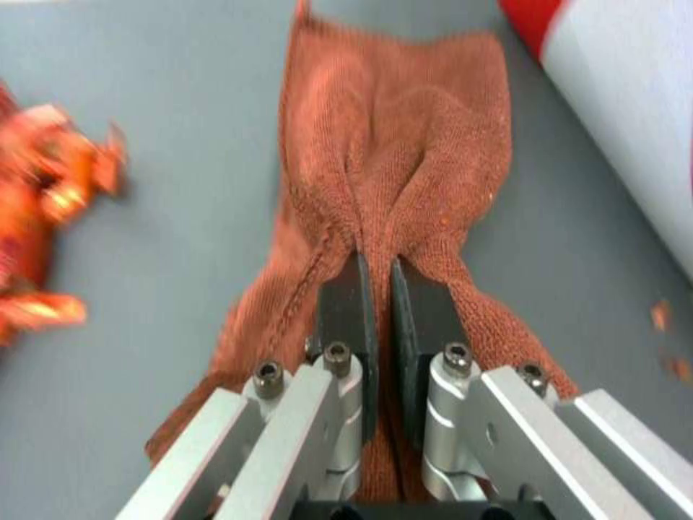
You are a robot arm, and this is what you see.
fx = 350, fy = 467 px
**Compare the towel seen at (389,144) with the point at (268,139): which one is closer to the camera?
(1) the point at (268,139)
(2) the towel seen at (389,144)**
2

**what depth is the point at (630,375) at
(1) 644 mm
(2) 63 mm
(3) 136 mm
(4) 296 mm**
3

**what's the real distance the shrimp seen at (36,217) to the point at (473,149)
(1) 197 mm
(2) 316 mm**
1

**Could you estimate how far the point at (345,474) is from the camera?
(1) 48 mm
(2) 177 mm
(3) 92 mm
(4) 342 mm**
3

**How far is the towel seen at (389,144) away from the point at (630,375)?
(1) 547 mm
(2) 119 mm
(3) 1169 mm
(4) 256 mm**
2

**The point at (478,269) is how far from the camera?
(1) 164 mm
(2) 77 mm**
1

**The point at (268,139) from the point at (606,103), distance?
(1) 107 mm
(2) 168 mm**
2

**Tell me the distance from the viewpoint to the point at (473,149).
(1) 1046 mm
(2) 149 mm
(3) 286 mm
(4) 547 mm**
2

